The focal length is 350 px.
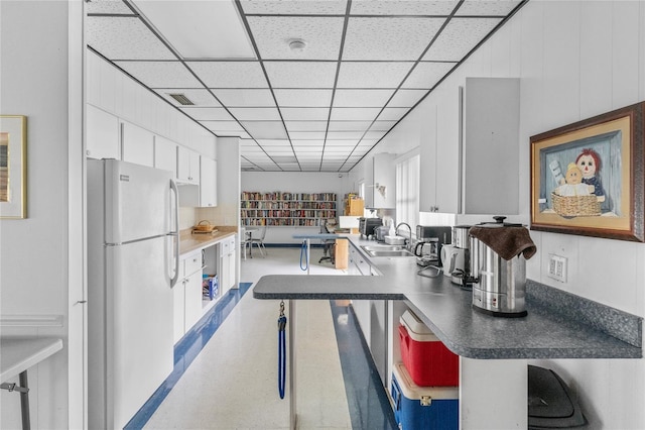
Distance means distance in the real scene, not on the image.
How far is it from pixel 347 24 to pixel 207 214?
4.24 metres

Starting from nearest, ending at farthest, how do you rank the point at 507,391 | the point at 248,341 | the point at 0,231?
the point at 507,391, the point at 0,231, the point at 248,341

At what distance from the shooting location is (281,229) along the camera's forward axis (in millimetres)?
11422

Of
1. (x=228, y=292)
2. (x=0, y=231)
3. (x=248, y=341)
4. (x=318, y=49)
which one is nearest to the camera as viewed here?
(x=0, y=231)

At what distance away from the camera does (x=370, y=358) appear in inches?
126

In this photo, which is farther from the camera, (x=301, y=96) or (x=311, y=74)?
(x=301, y=96)

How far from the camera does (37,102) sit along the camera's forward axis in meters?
1.75

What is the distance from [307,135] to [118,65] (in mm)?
3139

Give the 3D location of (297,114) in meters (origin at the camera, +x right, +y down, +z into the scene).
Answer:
(-0.31, -1.24, 4.33)

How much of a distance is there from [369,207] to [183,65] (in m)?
3.56

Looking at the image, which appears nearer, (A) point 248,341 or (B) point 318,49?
(B) point 318,49

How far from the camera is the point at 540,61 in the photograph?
5.91 ft

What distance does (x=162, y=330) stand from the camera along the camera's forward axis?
271 centimetres

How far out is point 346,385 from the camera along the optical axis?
9.01ft

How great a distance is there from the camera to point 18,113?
1.75m

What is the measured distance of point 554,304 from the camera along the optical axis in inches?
64.7

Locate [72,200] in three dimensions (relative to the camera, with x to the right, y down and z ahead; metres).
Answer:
(-1.28, -0.07, 1.79)

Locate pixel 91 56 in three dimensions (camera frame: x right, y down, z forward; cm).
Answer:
(-170, -117, 258)

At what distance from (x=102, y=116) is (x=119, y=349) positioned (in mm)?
1755

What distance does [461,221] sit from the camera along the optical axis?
2811mm

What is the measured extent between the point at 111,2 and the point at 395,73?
207 cm

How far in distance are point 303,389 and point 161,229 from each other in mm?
1636

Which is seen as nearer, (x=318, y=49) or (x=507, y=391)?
(x=507, y=391)
